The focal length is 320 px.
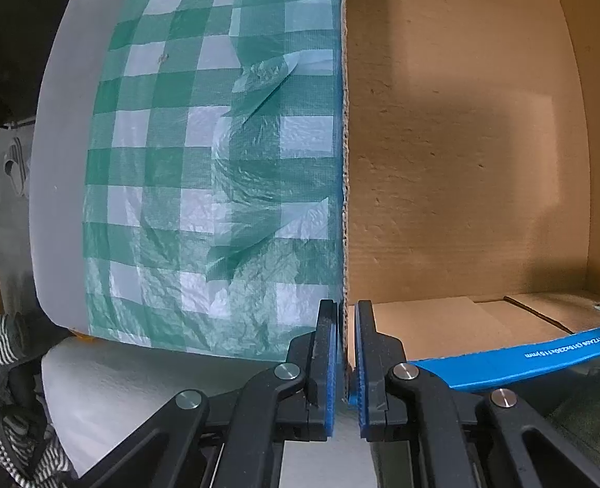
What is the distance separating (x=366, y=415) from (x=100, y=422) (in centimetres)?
105.0

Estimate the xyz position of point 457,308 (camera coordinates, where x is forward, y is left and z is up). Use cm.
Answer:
(18.7, -10.2, -4.4)

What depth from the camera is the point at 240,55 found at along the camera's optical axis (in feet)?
0.658

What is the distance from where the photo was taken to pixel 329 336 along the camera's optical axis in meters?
0.103

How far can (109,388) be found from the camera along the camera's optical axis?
69.9 cm

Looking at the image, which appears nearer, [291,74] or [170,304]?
[291,74]

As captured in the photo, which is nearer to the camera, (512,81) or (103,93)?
(512,81)

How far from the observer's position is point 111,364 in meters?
0.689

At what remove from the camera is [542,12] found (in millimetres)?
166

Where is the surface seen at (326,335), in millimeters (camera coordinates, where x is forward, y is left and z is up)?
(102, -8, -30)

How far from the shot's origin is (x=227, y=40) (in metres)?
0.200

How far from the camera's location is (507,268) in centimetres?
20.0

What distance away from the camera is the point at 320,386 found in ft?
0.257

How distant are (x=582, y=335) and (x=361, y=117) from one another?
18.9 cm

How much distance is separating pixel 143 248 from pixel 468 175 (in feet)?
0.797

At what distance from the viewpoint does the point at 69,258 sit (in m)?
0.232

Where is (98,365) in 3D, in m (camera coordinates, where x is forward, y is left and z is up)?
(0.695, 0.556, -0.331)

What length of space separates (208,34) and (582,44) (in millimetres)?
321

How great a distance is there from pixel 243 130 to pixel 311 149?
49 millimetres

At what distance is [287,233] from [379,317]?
0.081 m
